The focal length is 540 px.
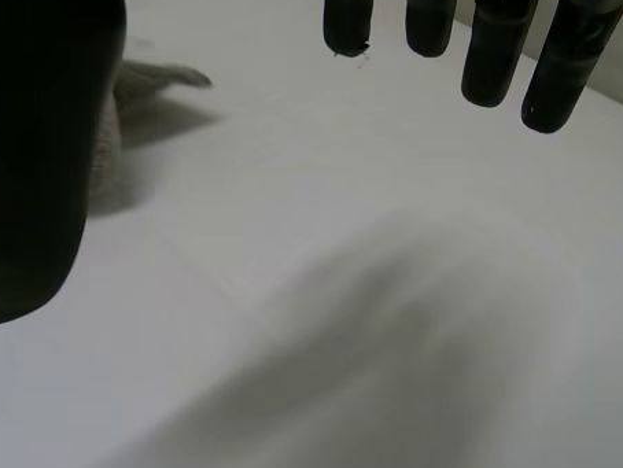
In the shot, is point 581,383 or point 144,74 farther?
point 144,74

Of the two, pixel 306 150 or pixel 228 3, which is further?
pixel 228 3

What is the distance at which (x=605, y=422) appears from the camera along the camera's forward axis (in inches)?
8.81

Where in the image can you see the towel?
(117, 157)

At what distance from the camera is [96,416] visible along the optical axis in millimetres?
175

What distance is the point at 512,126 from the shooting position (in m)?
0.453

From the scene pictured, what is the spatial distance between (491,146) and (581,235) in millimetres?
104

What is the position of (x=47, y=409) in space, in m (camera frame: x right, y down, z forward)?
(-0.084, 0.056, 0.173)

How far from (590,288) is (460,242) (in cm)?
7.8

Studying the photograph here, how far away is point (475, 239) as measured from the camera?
1.012 feet

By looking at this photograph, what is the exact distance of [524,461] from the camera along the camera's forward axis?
19.9 cm

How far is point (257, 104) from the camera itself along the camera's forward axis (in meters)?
0.372

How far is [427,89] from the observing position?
46.9 cm

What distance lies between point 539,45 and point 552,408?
519 millimetres

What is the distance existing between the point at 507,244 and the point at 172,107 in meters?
0.219

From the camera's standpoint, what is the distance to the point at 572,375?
0.241 m

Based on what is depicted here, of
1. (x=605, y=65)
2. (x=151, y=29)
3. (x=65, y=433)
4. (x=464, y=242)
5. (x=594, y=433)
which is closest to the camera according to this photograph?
(x=65, y=433)

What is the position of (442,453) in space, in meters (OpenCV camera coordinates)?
(0.047, 0.079, 0.193)
